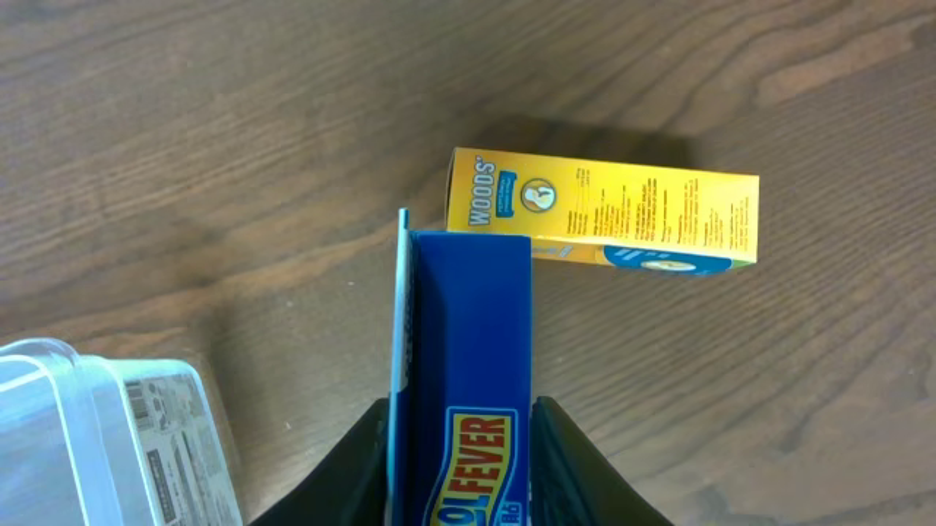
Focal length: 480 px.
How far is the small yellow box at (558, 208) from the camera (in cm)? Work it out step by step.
True span: about 13.9 cm
Edge pixels: (448, 198), (757, 228)
Apparent span = sqrt((757 - 448)^2 + (228 - 198)^2) = 310 px
Distance from the camera = focal length * true span / apparent span = 480 * 13.9 / 310 = 21.5 cm
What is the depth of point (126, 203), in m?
0.29
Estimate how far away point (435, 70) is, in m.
0.29
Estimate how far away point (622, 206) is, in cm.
21.4
